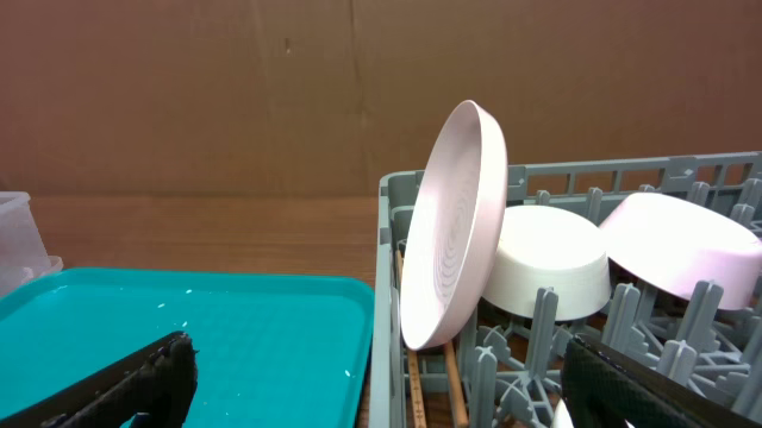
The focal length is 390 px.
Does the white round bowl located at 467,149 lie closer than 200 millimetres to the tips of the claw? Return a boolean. False
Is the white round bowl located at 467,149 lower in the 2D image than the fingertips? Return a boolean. False
